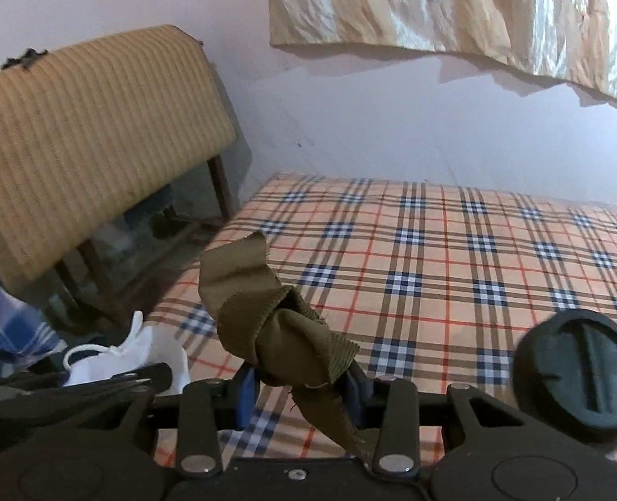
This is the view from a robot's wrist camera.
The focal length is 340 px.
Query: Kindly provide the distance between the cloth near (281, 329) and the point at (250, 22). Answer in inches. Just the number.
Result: 42.5
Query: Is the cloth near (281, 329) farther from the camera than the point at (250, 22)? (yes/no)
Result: No
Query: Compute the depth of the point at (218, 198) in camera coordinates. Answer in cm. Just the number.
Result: 113.9
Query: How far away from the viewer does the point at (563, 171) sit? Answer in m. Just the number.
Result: 0.802
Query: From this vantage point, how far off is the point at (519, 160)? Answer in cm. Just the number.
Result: 85.0
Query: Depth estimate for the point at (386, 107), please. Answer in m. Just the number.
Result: 0.920
